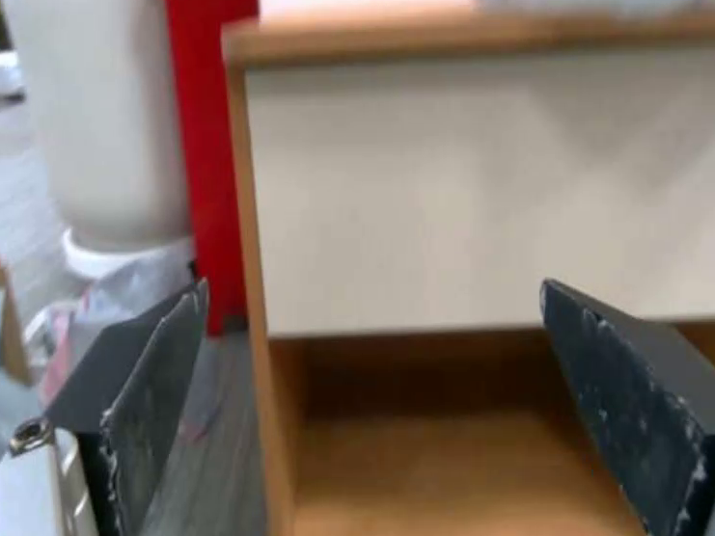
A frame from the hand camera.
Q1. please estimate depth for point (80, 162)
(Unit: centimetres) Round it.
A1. 87 cm.

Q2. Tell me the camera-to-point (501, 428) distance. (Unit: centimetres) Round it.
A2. 60 cm.

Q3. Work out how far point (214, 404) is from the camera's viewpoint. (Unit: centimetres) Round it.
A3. 72 cm.

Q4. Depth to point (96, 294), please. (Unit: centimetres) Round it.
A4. 72 cm.

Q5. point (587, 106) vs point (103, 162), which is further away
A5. Point (103, 162).

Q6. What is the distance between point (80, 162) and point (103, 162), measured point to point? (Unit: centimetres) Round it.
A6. 5 cm.

